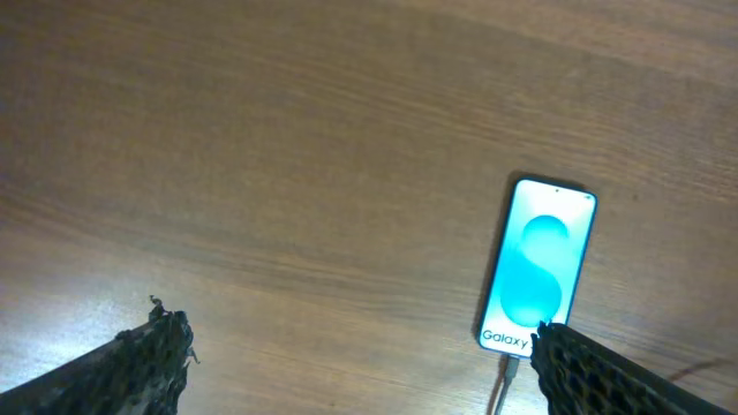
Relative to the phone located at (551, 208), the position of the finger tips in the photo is lower.
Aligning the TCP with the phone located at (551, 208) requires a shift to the right.
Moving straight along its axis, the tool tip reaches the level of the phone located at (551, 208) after 23 centimeters.
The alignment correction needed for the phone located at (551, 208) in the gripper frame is 16 centimeters right and 7 centimeters down.
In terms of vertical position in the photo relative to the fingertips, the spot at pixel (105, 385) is further down.
